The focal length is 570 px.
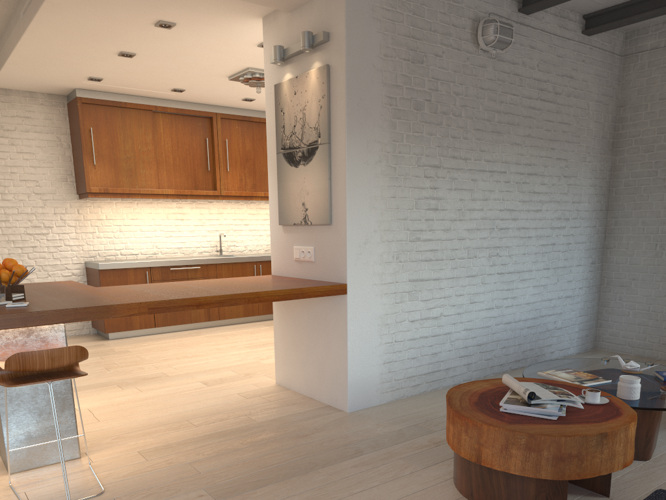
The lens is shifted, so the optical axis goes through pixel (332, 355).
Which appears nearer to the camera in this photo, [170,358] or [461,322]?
[461,322]

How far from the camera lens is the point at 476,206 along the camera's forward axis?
4492mm

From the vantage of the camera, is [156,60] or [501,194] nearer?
[501,194]

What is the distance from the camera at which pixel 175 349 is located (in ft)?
20.5

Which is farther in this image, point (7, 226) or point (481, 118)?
point (7, 226)

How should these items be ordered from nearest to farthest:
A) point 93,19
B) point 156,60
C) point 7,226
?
1. point 93,19
2. point 156,60
3. point 7,226

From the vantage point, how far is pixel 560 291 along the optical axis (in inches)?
213

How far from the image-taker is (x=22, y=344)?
119 inches

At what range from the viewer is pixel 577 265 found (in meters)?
5.50

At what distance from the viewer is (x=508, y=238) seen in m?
4.80

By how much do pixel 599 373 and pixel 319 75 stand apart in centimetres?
260

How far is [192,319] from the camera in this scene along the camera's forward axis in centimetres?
734

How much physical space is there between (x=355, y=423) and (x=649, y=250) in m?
3.59

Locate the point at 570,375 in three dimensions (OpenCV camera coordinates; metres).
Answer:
(1.41, 0.12, 3.35)

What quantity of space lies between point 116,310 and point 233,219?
213 inches

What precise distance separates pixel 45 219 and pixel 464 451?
19.8 ft

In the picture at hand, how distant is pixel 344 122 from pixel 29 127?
4596 millimetres

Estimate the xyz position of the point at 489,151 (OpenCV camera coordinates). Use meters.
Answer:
(1.23, -1.61, 4.47)

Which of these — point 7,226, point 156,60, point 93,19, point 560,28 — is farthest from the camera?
point 7,226

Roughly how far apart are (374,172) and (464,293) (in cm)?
131

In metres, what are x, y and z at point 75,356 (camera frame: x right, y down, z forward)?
(-1.23, 0.00, 2.70)

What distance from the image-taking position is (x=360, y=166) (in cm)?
375

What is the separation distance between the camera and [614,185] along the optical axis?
5.59 metres
